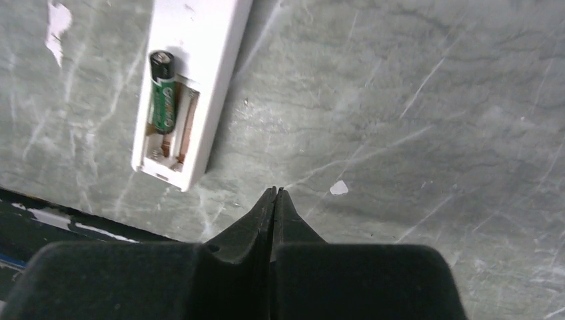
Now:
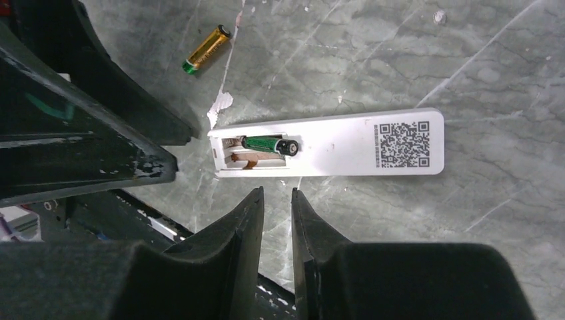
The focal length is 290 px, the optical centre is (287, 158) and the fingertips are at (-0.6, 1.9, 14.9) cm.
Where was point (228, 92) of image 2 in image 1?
[60, 3]
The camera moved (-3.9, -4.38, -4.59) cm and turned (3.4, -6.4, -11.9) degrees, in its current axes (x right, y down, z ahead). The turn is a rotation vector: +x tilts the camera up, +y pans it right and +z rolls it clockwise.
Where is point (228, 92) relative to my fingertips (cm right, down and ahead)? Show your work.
Same point in image 1: (60, 3)
Lens distortion: small
Without the rotation = (60, 3) rotated by (-3.4, 6.4, 11.9) degrees = (144, -2)
Shift in y = -2 - 92 = -94 px
Pixels from centre = -2 - 158 = -160 px
Depth = (focal length * move down - pixels from centre * move ahead) / shift = (290 * (-4.38) - (-160) * (-4.59)) / (-94) = (-1270.2 - 734.4) / (-94) = -2004.6 / (-94) = 21.3 cm
Right of the camera = (x - centre x) * depth / focal length = (228 - 287) * 21.3 / 290 = -4.3 cm
Down from the camera = (y - centre y) * depth / focal length = (92 - 158) * 21.3 / 290 = -4.8 cm
Offset = (right, down, depth) - fingertips = (-4.3, -4.8, 21.3) - (-0.6, 1.9, 14.9) = (-3.7, -6.7, 6.4) cm
If I closed now, would that point be between the fingertips? no
